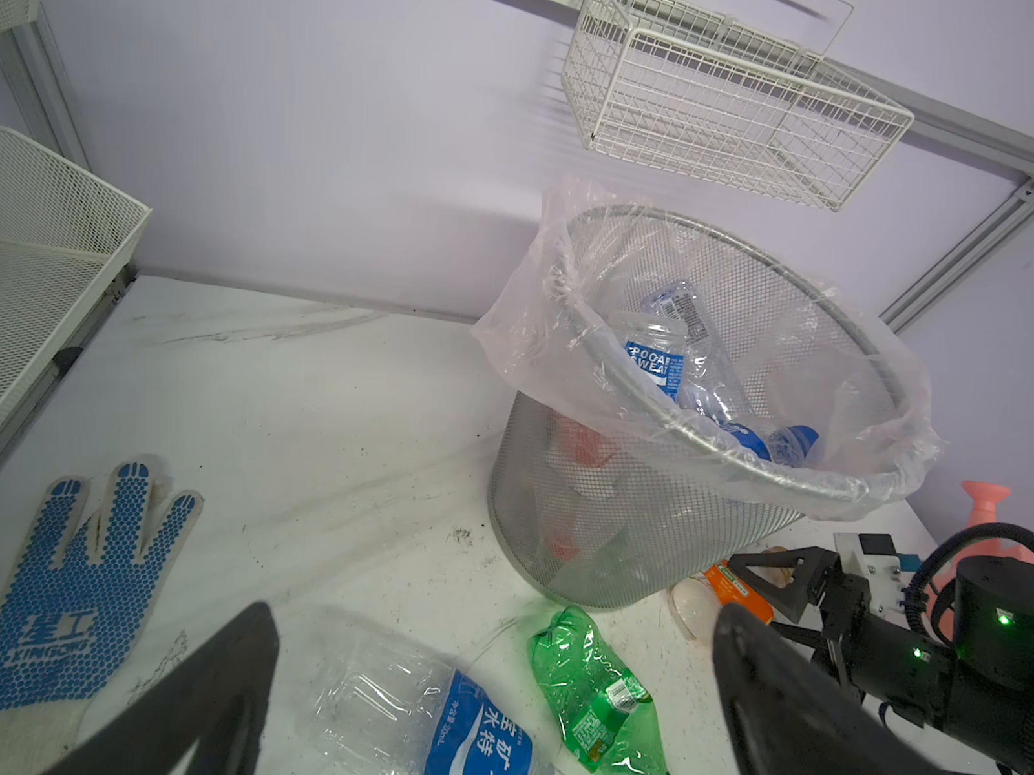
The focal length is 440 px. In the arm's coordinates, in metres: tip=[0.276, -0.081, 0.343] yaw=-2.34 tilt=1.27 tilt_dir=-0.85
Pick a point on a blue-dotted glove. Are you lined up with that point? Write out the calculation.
Blue-dotted glove: at (52, 647)
Going straight down, the gripper lands: below the picture
Offset right in the picture ≈ -0.245 m
Offset up in the picture ≈ 0.069 m
Picture right, in the arm's axes = (cos(yaw), sin(yaw)) = (cos(-2.34), sin(-2.34)) = (-0.696, -0.718)
Picture up, in the arm's axes = (-sin(yaw), cos(yaw)) = (0.718, -0.696)
Move = offset right * picture right + offset up * picture up = -0.245 * (-0.696, -0.718) + 0.069 * (0.718, -0.696) = (0.220, 0.128) m
Goal = tip + move = (0.276, -0.081) + (0.220, 0.128) = (0.496, 0.047) m
Distance to move = sqrt(0.220^2 + 0.128^2) = 0.255 m
Lined up (within 0.02 m)? 0.255 >= 0.02, so no
